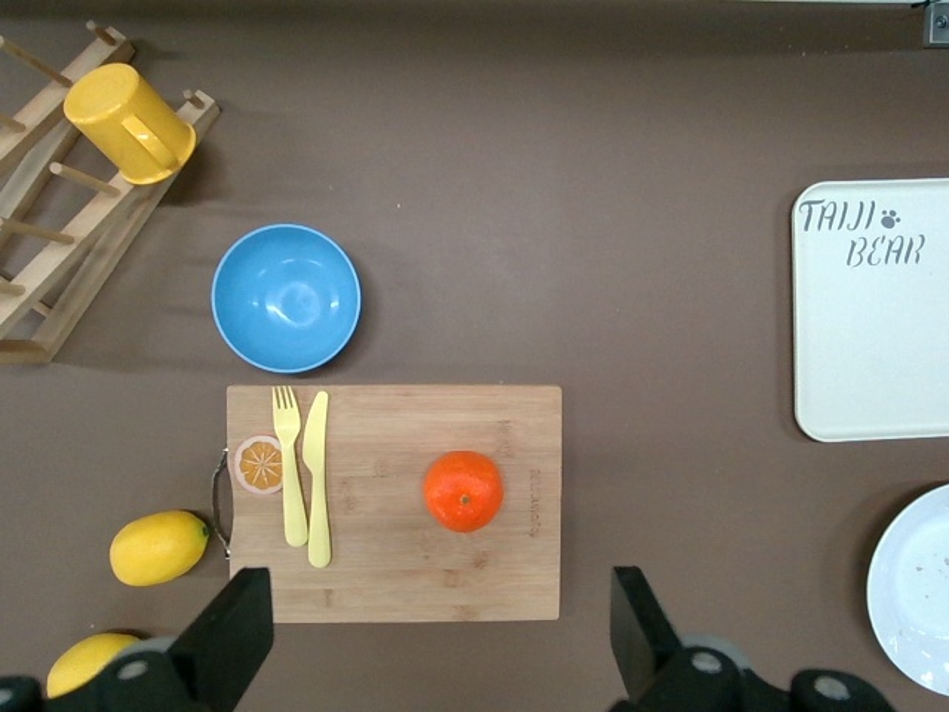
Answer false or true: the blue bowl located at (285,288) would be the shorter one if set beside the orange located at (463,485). false
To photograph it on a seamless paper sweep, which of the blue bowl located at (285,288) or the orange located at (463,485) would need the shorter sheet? the orange
